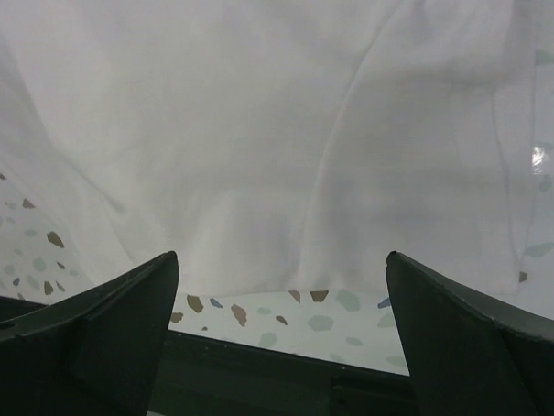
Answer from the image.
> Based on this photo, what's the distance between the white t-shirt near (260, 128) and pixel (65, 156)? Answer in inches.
6.7 in
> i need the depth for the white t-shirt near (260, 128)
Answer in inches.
8.6 in
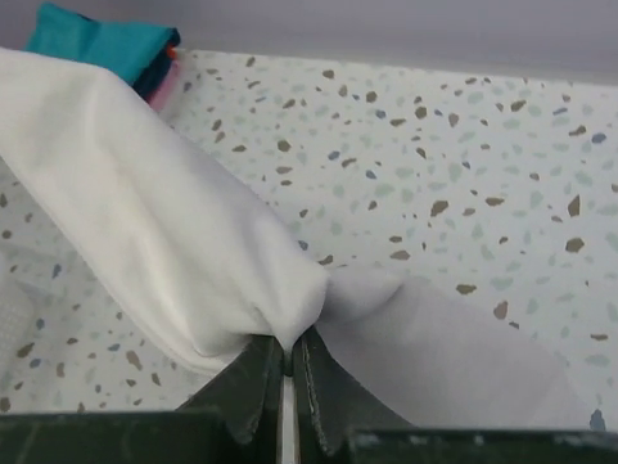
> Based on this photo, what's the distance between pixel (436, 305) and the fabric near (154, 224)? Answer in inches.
15.2 in
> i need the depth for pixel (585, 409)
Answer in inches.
17.3 in
